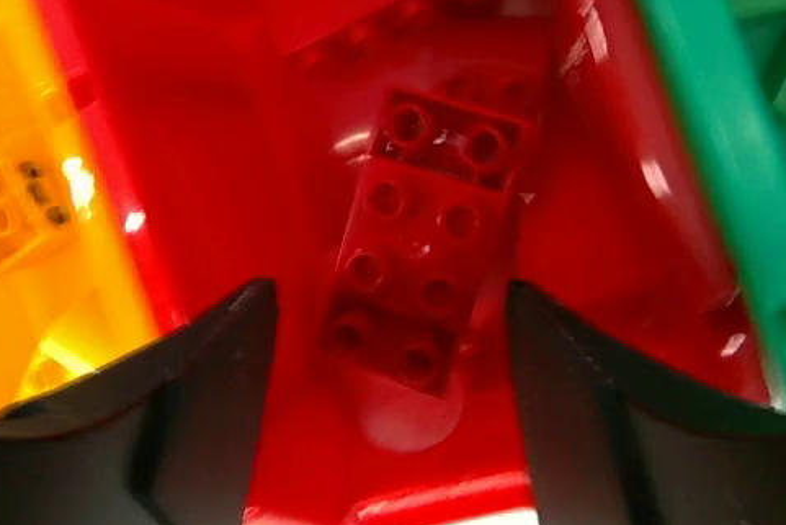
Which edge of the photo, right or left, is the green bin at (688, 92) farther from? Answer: Left
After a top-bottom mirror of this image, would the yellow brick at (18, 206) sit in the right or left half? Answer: Left
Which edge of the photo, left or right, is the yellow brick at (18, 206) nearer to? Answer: Left
